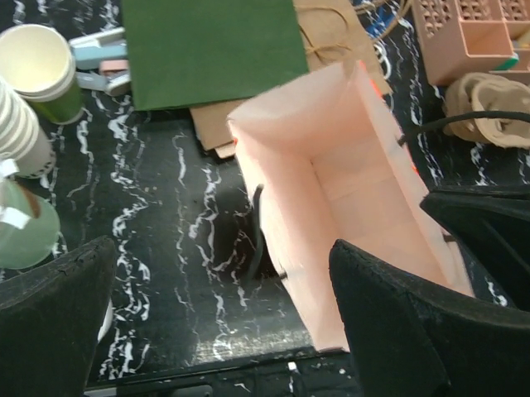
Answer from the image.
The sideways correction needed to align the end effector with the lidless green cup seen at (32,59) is 22.6 cm left.
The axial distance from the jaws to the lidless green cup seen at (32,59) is 31.2 cm.
